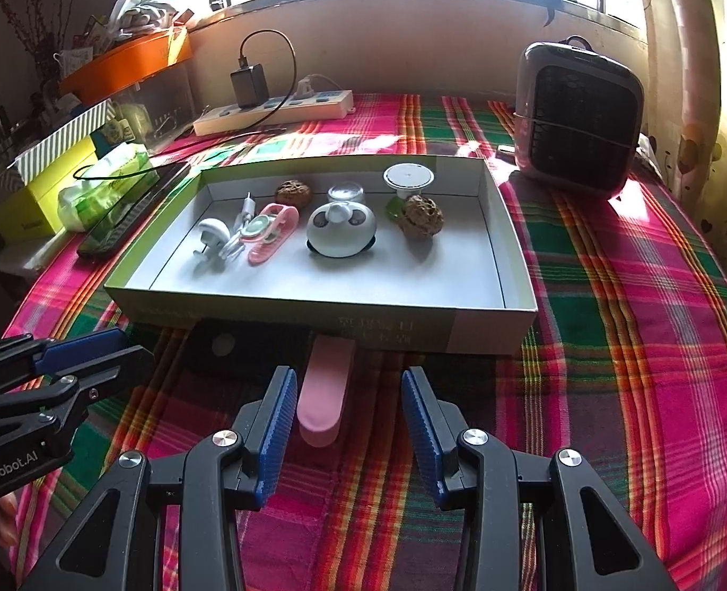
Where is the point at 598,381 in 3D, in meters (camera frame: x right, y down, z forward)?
(0.125, 0.045, 0.136)

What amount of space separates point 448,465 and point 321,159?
22.6 centimetres

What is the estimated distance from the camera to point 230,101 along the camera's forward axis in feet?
1.78

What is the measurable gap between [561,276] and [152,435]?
0.26 meters

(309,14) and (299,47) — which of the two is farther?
(299,47)

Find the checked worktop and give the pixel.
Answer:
(640, 320)

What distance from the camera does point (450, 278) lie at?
0.19 metres

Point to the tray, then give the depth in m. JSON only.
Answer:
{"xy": [455, 333], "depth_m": 0.141}

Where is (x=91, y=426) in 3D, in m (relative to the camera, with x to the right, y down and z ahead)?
(-0.163, 0.081, 0.134)

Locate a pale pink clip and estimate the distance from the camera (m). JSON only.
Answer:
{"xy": [281, 234], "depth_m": 0.222}

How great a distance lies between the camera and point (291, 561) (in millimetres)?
97

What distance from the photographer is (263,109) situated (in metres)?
0.40

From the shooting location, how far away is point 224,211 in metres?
0.26

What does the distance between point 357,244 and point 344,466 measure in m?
0.13

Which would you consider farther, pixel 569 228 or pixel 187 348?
pixel 569 228

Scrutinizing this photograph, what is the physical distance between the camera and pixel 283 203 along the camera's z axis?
22.7 cm

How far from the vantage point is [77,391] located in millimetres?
88

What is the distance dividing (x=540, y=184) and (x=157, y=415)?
337 millimetres

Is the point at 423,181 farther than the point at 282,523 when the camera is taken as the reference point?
Yes

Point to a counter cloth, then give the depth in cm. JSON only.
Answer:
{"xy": [614, 309], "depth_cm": 16.3}

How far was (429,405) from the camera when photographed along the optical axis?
9.4 centimetres
